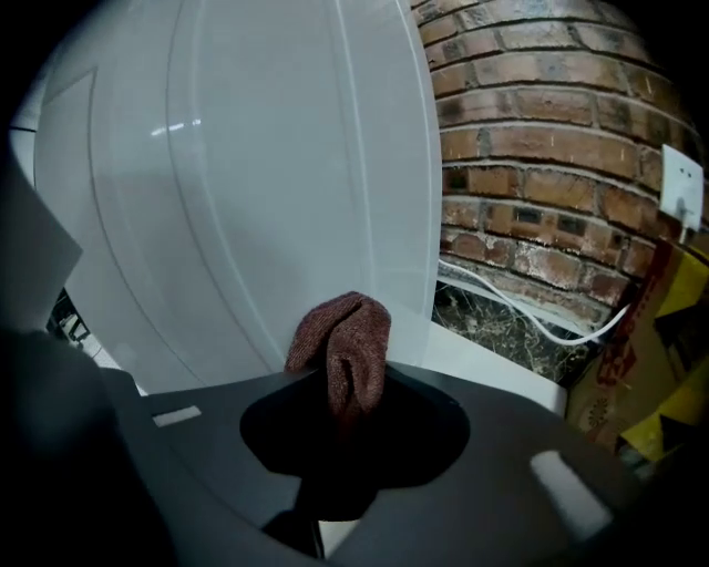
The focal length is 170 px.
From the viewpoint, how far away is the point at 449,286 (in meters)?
0.32

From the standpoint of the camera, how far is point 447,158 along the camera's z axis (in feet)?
0.79

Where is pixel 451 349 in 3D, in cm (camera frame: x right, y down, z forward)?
(20.1, 15.1, 31.5)

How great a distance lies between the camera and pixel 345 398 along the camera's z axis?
0.08 m

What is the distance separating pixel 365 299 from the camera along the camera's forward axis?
9.8 centimetres

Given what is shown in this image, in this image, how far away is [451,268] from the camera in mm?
317

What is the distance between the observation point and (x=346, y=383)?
77 millimetres

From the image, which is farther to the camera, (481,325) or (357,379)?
(481,325)

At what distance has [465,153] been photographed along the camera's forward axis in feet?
0.69

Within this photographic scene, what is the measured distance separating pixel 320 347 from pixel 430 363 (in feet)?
0.96

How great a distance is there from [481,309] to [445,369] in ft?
0.45

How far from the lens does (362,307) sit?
9.6 cm

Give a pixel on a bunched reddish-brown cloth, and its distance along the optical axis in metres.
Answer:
(346, 337), 0.084 metres

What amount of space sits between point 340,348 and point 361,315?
2.2 cm

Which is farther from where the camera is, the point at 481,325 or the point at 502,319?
the point at 481,325

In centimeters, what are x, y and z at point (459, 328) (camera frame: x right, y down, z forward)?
(22.9, 11.2, 33.5)

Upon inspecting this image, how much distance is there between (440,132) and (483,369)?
1.474 feet

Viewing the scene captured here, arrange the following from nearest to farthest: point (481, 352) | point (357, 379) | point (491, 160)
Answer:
point (357, 379) < point (491, 160) < point (481, 352)
